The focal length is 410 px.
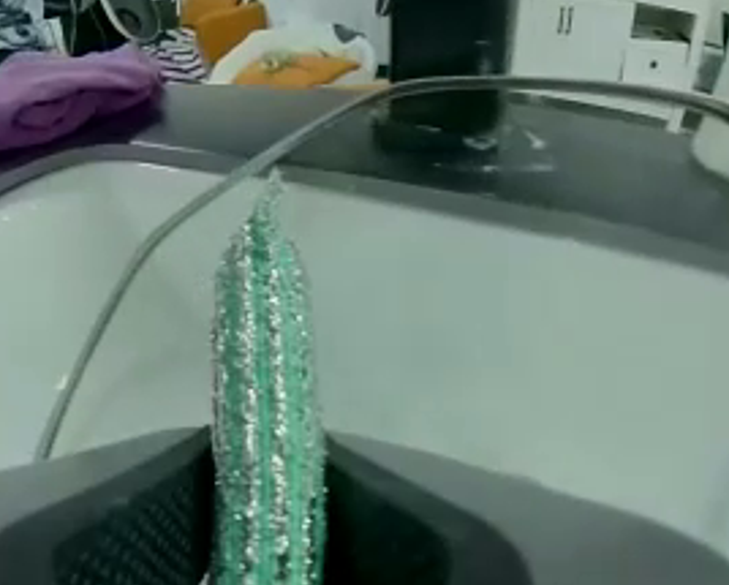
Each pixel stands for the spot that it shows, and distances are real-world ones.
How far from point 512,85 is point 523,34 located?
77.62 inches

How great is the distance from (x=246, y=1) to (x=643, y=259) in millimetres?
3043

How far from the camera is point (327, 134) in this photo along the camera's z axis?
177mm

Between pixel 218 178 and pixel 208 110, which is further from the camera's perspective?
pixel 208 110

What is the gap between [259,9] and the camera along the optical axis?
228.6 cm

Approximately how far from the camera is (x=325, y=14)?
2.000 meters

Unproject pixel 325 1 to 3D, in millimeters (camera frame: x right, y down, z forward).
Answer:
(-165, -1636, 1955)

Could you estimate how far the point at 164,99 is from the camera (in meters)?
0.234

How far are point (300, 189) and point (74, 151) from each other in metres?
0.148

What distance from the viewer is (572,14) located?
4.958ft

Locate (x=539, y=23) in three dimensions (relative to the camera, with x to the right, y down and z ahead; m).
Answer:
(0.843, -1.164, 1.584)

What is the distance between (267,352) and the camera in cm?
8.8

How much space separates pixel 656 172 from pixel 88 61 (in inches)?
12.43

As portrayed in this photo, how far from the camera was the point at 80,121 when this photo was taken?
200 millimetres

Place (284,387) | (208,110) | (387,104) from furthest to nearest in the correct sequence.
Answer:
(208,110) → (387,104) → (284,387)

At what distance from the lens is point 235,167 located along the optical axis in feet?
0.576

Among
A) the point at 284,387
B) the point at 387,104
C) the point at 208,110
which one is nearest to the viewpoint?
the point at 284,387

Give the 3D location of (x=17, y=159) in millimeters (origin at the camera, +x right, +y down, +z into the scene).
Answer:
(-207, -76, 182)

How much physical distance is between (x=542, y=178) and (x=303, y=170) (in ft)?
0.310

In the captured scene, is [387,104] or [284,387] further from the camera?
[387,104]

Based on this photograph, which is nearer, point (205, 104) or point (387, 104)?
point (387, 104)

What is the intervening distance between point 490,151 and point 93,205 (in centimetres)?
20.5

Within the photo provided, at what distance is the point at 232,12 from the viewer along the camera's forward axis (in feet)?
6.941
